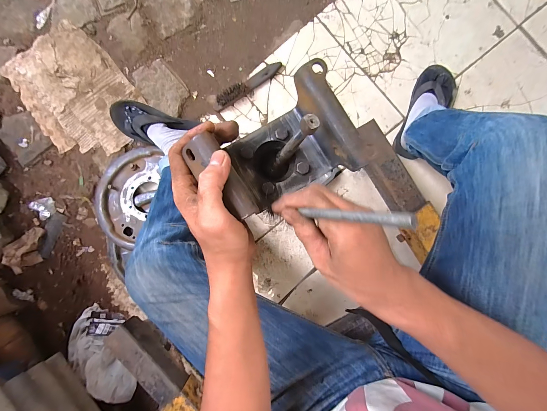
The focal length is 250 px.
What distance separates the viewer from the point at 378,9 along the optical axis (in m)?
0.729

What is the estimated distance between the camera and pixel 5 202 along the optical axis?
2.437ft

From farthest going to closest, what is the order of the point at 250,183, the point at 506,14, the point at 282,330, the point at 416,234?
the point at 506,14 > the point at 416,234 > the point at 282,330 > the point at 250,183

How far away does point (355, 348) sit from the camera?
381 mm

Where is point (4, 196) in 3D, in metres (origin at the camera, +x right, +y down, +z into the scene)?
(-0.782, -0.025, 0.738)

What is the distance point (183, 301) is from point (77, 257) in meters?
0.604

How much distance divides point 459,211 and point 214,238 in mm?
329

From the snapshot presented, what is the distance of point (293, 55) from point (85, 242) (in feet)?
2.792

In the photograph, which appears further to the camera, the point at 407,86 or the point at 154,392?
the point at 407,86

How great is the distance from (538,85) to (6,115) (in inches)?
60.73

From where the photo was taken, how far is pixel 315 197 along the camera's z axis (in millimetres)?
204

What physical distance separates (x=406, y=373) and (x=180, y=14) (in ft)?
3.277

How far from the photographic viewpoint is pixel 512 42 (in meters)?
0.700

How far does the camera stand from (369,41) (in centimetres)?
73.6

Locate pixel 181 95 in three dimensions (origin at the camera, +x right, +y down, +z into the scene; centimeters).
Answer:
(-27.3, -32.7, 75.7)

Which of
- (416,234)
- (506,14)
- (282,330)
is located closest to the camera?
(282,330)

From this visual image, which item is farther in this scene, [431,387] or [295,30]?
[295,30]

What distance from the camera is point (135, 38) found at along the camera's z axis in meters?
0.768

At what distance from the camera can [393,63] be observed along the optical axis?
2.395 feet

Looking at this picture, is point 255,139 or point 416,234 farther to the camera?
point 416,234

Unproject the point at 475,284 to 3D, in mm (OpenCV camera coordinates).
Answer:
(246, 96, 310)

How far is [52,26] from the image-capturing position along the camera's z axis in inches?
30.17

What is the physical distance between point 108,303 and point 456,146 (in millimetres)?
950
